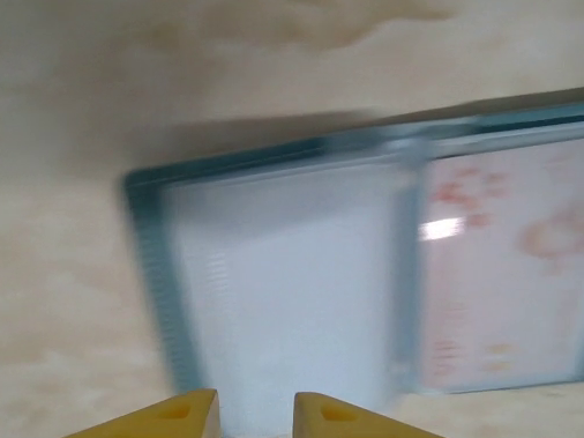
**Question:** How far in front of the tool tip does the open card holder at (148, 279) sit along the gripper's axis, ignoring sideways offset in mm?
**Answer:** 62

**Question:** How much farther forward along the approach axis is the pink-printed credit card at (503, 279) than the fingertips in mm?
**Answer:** 55

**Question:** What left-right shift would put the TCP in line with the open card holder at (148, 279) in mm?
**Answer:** 36 left

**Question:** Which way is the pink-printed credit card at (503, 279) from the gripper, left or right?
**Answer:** right

